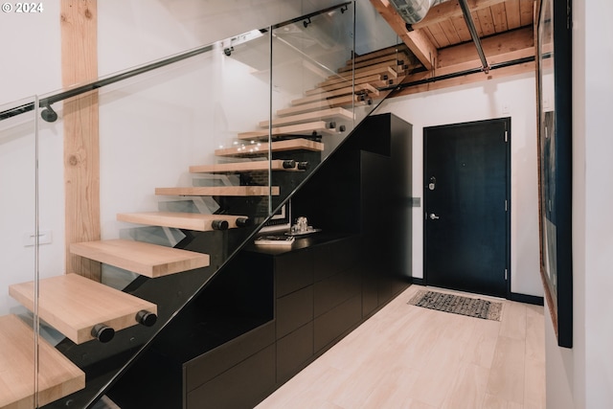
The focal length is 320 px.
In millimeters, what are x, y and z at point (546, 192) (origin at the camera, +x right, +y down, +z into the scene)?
(923, -48, 1219)

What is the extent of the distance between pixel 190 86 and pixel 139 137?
53 centimetres

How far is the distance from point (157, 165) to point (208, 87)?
71 centimetres

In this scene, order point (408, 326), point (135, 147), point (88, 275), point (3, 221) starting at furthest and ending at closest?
1. point (408, 326)
2. point (135, 147)
3. point (88, 275)
4. point (3, 221)

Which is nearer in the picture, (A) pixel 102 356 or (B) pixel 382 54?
(A) pixel 102 356

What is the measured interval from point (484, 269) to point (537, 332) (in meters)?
1.15

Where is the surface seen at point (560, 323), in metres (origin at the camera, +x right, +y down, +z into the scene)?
(0.69, 0.32, 0.86)

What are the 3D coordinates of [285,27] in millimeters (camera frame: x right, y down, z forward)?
(-166, -1426, 2551)

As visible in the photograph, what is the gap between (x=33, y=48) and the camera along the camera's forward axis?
1.88 meters

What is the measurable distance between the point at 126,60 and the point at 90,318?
189cm

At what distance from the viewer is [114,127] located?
2133mm

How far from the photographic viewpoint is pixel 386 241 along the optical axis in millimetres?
3857

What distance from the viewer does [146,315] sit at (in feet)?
4.75

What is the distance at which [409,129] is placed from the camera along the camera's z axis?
449 cm

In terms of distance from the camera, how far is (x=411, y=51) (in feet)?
13.6

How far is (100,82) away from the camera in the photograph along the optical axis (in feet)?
6.26

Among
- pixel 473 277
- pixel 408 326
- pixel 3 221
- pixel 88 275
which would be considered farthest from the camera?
pixel 473 277

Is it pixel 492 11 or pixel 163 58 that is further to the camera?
pixel 492 11

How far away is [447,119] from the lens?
4.33 metres

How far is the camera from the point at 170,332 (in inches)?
76.7

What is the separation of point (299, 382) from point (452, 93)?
158 inches

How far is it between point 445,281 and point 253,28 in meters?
3.99

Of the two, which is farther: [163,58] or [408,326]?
[408,326]
